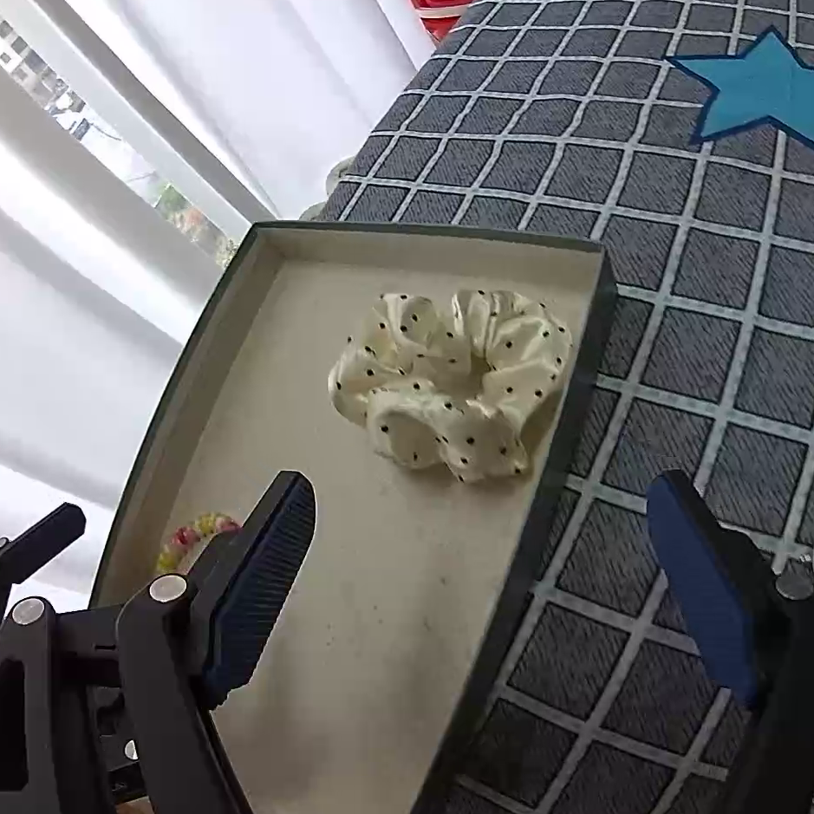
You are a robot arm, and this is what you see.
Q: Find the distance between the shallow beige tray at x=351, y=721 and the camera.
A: 17.5 centimeters
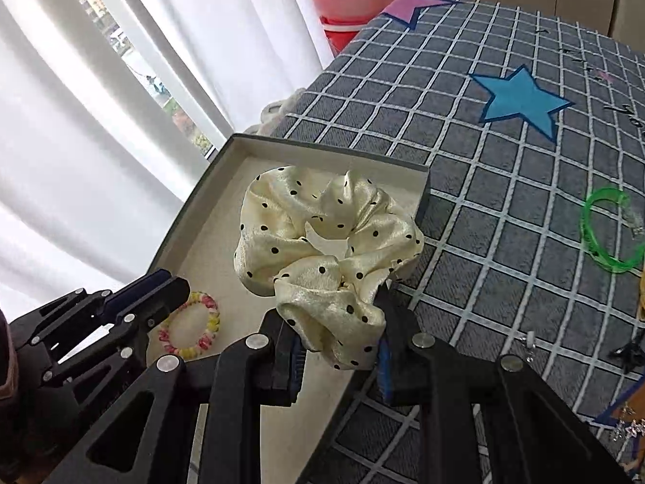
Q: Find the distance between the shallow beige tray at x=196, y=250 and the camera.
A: 27.5 centimeters
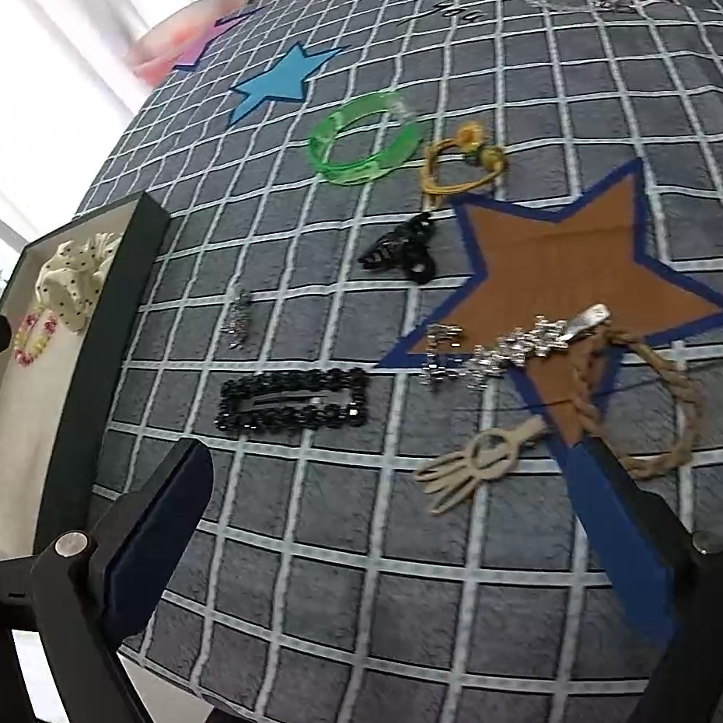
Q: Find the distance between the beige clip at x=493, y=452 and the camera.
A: 17.4 centimeters
